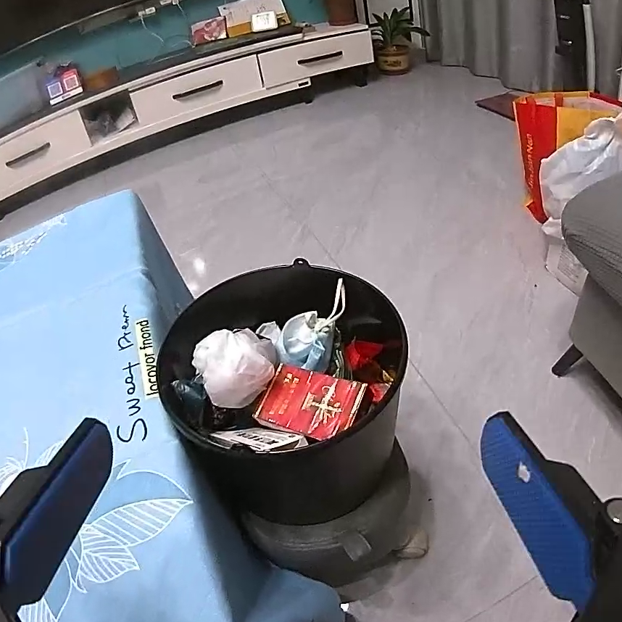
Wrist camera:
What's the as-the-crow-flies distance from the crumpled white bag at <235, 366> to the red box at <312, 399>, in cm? 7 centimetres
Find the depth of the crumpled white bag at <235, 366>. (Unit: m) 0.36 metres
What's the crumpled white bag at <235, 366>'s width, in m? 0.07 metres
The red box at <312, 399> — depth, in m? 0.37 metres
